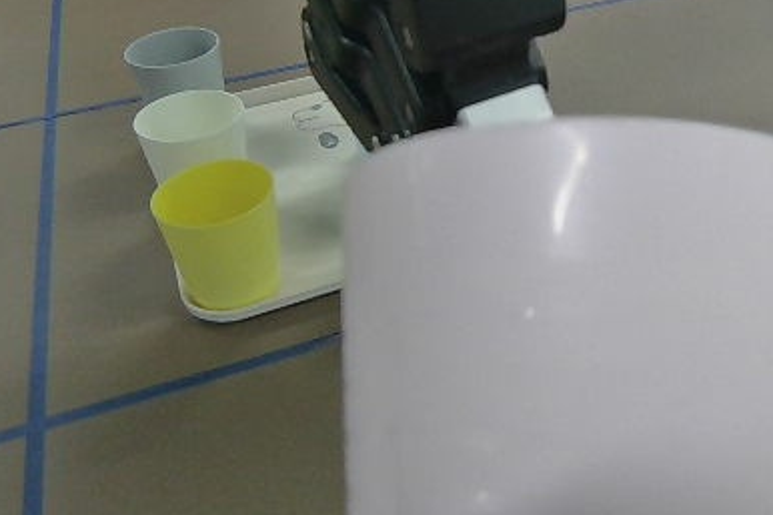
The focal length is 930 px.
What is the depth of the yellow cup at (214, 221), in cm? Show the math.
True size ≈ 9.6 cm
Opposite edges: (208, 164), (225, 307)
Size in the image = √((225 − 208)² + (307 − 164)²) = 144 px
Distance = focal length × true size ÷ size in the image = 930 × 9.6 ÷ 144 = 62.0 cm
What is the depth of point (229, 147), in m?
0.685
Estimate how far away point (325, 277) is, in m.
0.643
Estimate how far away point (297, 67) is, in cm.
92.8
